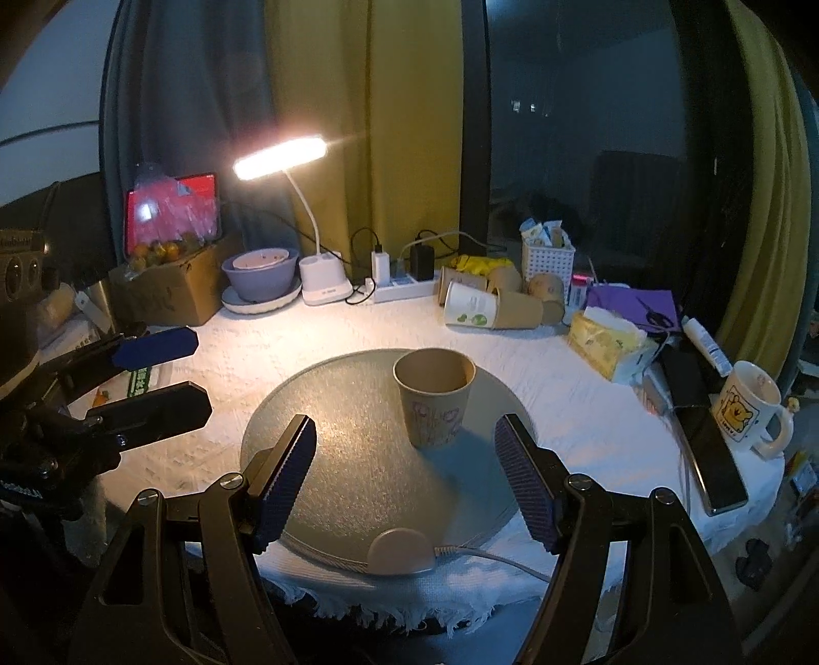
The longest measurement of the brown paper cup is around 9.0 cm.
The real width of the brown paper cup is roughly 6.1 cm.
